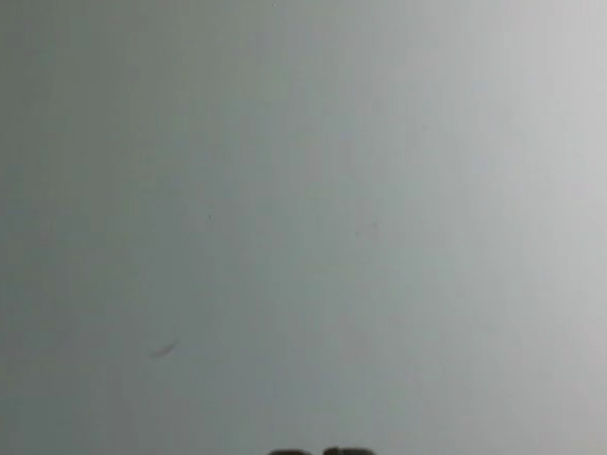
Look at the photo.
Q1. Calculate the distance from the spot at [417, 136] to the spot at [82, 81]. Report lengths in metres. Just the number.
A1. 0.114

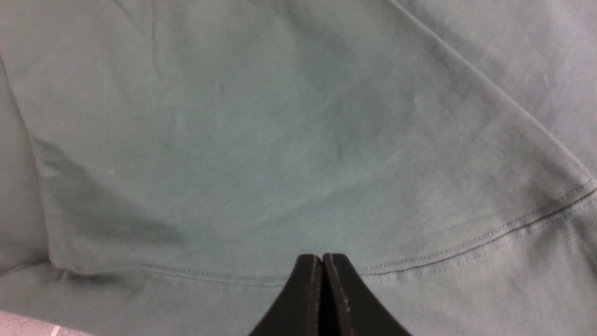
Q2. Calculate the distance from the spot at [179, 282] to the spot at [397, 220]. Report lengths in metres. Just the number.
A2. 0.113

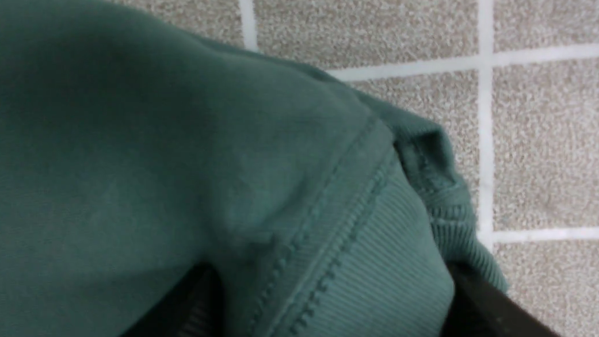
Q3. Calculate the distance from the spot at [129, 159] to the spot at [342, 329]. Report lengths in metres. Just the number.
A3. 0.056

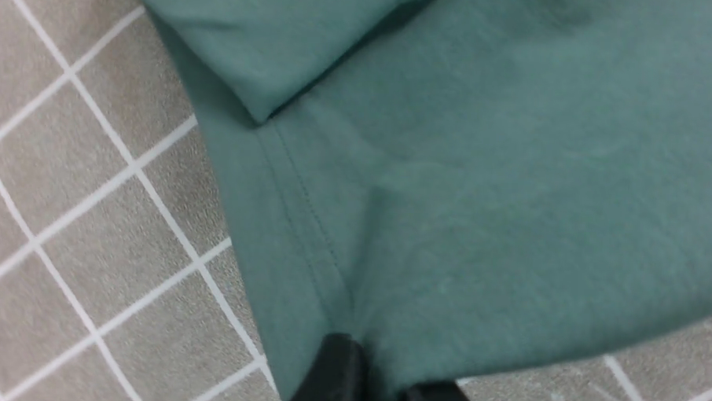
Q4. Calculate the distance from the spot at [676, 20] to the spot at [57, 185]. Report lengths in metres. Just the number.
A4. 0.200

